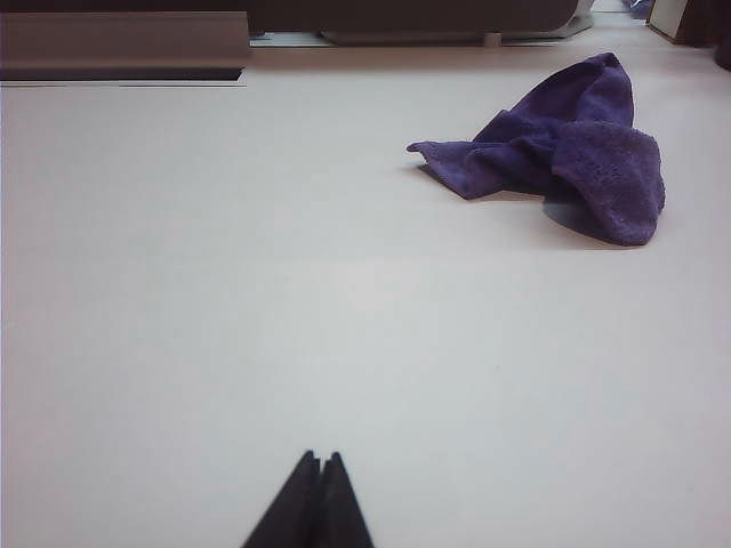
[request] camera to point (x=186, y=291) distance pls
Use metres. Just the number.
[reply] 0.313
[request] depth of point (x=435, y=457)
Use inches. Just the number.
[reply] 8.9
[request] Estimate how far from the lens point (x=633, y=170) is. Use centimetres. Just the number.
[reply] 34.2
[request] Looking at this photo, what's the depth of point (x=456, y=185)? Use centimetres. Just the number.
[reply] 40.5
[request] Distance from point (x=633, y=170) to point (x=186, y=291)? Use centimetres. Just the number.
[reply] 29.5
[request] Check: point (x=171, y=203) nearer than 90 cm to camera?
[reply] Yes
